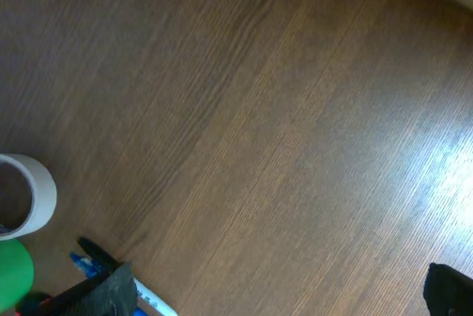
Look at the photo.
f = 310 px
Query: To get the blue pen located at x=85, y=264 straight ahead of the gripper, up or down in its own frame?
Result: down
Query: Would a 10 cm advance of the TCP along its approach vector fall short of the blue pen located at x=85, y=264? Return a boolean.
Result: true
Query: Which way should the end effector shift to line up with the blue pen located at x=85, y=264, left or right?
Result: left
